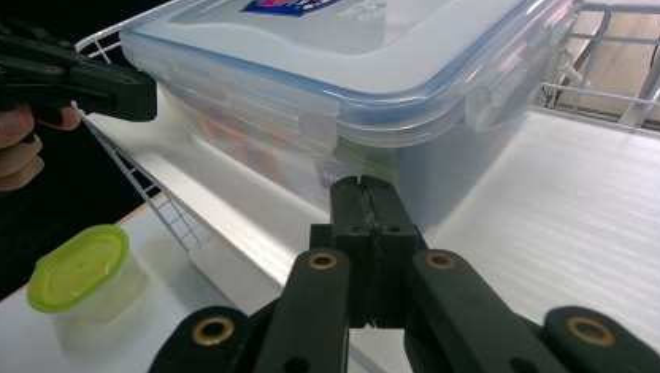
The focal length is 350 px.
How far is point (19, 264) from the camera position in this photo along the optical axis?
1.070 metres

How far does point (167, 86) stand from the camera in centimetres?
19.6

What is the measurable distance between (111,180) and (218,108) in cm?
126.4

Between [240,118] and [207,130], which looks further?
[207,130]

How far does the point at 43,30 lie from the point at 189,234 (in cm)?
28.1

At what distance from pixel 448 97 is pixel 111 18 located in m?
1.232

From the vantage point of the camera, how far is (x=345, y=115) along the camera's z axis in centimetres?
10.3

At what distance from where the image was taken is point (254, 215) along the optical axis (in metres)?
0.163

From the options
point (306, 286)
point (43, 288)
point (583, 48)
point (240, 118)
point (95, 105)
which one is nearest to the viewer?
point (306, 286)

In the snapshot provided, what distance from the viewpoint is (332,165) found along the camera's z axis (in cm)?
11.9

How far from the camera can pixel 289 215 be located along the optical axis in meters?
0.159

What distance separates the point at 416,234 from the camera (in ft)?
0.252

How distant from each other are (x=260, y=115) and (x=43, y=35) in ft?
0.596

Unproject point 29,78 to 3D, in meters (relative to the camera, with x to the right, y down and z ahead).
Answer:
(-0.159, -0.057, 0.181)

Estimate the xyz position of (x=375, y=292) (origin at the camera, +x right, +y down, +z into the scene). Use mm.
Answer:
(11, 25, 82)

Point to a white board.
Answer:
[589, 202]

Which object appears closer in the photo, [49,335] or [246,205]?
[246,205]

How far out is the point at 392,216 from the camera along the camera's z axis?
8.3cm
